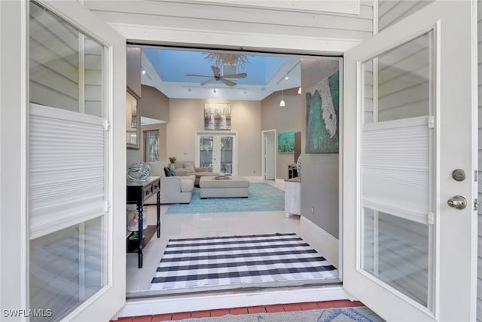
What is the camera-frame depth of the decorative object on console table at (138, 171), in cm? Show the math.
Edges: (127, 171), (150, 171)
Physical size across the view ≈ 23.5 cm
Size in the image = 150 − 127 = 23 px
Focal length ≈ 220 px
Distance = focal length × physical size ÷ size in the image = 220 × 23.5 ÷ 23 = 224.8 cm
